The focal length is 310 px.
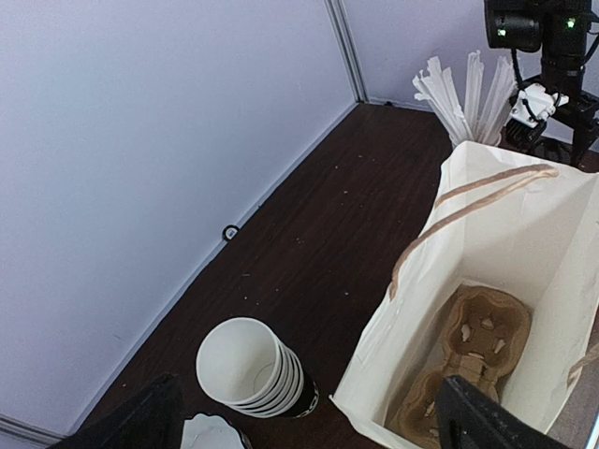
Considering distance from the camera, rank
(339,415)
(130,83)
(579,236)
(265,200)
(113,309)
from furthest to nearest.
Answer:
(265,200) → (113,309) → (130,83) → (339,415) → (579,236)

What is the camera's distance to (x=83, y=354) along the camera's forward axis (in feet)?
1.567

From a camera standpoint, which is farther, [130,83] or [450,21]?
[450,21]

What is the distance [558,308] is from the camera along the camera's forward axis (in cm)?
20.9

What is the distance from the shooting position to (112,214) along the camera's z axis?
472mm

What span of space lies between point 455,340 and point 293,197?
430 mm

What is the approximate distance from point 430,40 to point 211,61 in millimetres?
500

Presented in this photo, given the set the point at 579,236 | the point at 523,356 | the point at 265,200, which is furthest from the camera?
the point at 265,200

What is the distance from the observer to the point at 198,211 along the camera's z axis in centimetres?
60.8

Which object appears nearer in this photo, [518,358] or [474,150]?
[474,150]

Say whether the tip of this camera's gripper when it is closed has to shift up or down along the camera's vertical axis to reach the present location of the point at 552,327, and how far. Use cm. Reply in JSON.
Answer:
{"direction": "down", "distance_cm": 2.8}

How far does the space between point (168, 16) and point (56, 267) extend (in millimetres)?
470

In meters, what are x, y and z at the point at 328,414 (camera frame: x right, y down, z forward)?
(0.026, 0.239, 0.370)

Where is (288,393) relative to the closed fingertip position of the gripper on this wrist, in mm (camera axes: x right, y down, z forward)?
(-20, 107, 195)

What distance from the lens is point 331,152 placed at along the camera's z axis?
72.1 cm

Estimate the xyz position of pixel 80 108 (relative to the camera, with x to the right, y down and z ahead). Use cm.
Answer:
(-35.3, -19.5, 37.3)

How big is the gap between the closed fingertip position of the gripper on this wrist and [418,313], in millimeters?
235

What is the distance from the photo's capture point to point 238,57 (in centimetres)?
55.3

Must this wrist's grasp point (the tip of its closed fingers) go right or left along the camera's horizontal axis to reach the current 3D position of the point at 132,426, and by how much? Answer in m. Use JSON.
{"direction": "left", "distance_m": 0.046}

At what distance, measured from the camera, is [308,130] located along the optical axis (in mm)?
767

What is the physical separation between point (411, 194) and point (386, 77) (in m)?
0.417

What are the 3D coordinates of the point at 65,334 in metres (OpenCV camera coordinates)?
(-0.448, 0.185, 0.441)

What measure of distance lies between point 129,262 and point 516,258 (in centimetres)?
60.1

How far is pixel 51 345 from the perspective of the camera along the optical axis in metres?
0.421

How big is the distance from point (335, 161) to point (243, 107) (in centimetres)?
23.6

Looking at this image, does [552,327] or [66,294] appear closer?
[552,327]

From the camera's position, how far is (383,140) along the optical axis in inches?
27.20
